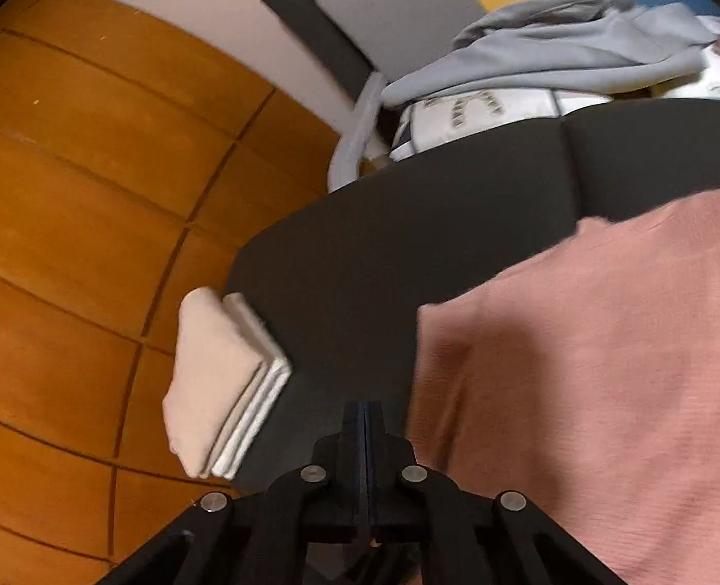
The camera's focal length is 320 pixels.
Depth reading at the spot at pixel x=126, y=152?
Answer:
28.8 in
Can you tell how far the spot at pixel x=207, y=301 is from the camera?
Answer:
18.9 in
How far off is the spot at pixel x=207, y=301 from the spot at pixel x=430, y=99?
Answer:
25.2 in
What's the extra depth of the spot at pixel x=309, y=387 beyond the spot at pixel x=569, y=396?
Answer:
9.1 in
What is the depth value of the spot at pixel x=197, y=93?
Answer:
35.6 in
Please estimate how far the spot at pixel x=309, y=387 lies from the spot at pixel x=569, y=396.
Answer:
11.9 in
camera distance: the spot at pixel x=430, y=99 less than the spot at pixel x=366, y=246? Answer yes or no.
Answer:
no
